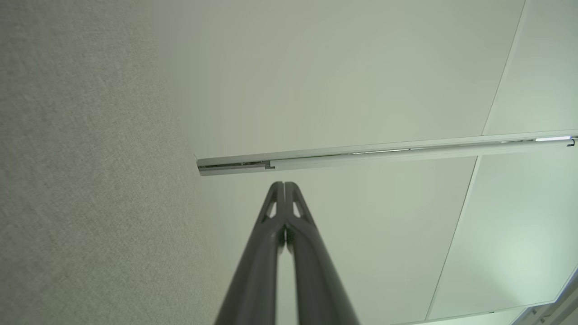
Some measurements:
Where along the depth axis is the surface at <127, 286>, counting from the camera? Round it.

Around 20 cm

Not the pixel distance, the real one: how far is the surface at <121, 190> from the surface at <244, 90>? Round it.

Around 54 cm

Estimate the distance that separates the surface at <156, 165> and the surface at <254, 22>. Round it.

Around 51 cm

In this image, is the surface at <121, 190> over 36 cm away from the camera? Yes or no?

No

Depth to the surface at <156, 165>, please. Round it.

Around 27 cm

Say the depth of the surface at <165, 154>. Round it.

Around 30 cm

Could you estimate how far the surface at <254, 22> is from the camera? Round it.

Around 59 cm

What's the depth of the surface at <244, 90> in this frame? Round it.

Around 67 cm

